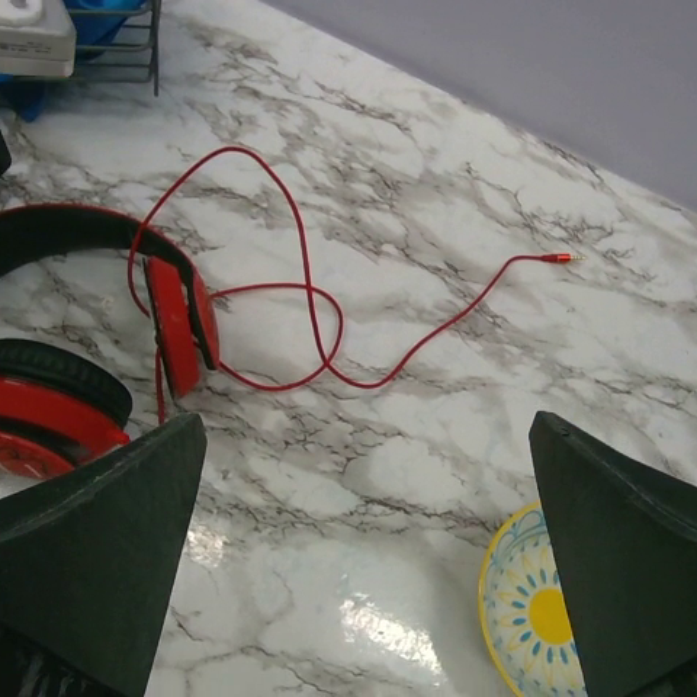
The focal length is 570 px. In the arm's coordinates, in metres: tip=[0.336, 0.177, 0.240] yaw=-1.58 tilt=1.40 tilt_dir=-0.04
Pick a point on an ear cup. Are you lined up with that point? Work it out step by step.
Ear cup: at (163, 282)
Spot straight below the gripper: (306, 569)
Error right in the picture: about -0.094 m
Error up in the picture: about 0.134 m
Picture right, in the arm's axes = (cos(yaw), sin(yaw)) = (cos(-1.58), sin(-1.58)) = (-0.009, -1.000)
Picture up, in the arm's axes = (-sin(yaw), cos(yaw)) = (1.000, -0.009)
Move = error right * picture right + error up * picture up = -0.094 * (-0.009, -1.000) + 0.134 * (1.000, -0.009) = (0.135, 0.093) m
Goal = tip + move = (0.336, 0.177) + (0.135, 0.093) = (0.471, 0.270) m
Distance to move = sqrt(0.135^2 + 0.093^2) = 0.164 m
Lined up (within 0.02 m)? 0.164 >= 0.02, so no
